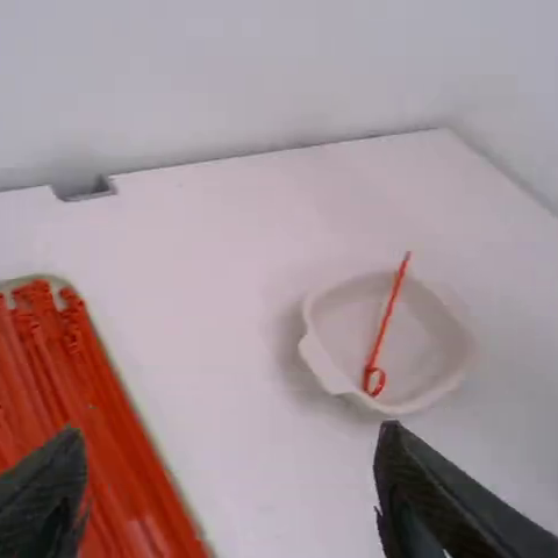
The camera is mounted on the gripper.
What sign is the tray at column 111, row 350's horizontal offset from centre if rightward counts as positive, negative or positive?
negative
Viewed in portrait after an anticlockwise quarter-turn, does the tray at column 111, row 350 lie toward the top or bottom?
bottom
